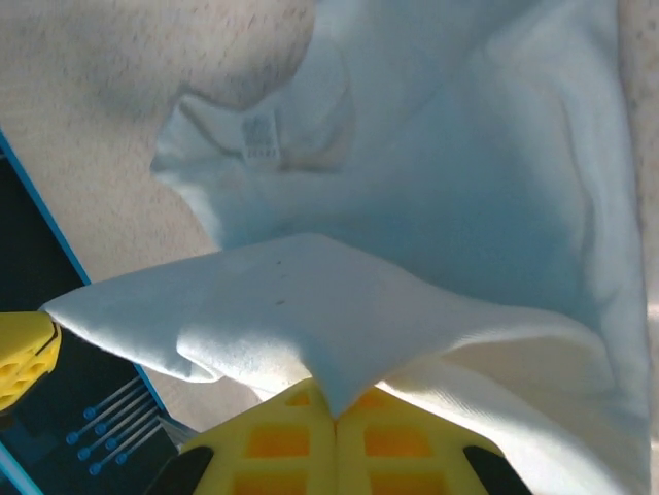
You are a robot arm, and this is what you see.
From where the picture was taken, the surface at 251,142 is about 25.7 centimetres away.
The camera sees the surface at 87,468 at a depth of 68.7 centimetres.
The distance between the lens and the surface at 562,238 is 17.1 centimetres.
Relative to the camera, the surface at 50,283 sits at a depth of 65.1 centimetres.
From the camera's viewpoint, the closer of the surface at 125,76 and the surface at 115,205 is the surface at 125,76.
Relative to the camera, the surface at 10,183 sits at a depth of 61.6 centimetres.
